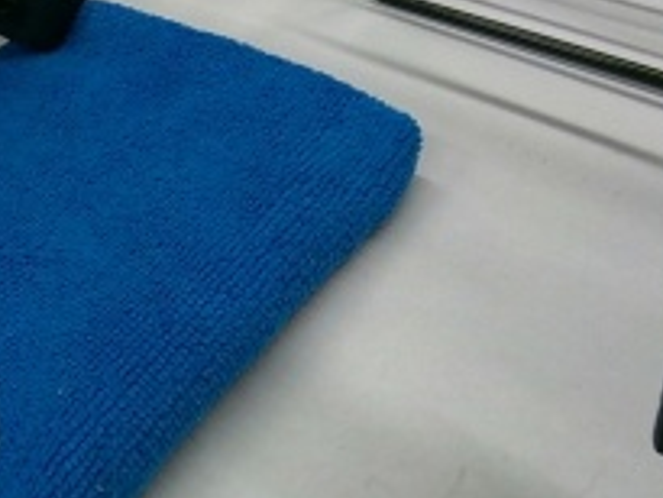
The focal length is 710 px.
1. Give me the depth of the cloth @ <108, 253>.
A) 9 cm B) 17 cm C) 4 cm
B)
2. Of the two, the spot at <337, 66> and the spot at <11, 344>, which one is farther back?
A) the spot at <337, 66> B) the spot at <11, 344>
A)
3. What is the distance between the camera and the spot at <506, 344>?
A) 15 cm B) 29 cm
A)
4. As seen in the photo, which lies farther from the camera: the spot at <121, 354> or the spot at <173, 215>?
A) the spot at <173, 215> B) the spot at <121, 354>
A)
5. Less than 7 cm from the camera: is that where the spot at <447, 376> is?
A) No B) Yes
A)
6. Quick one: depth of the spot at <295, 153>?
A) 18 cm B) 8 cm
A)
